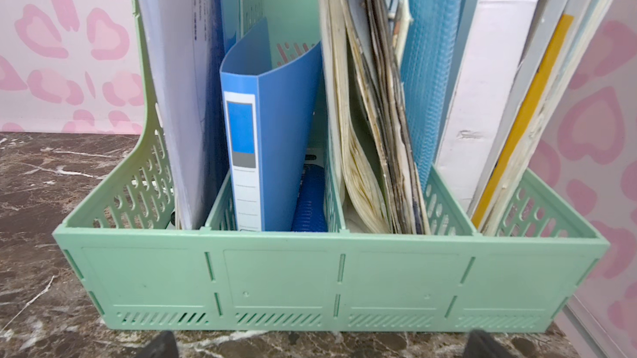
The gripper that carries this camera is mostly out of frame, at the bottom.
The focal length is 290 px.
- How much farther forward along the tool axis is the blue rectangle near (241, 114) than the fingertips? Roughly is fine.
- Approximately 8 cm.
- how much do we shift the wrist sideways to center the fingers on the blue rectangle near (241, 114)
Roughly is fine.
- Maybe 4 cm left.
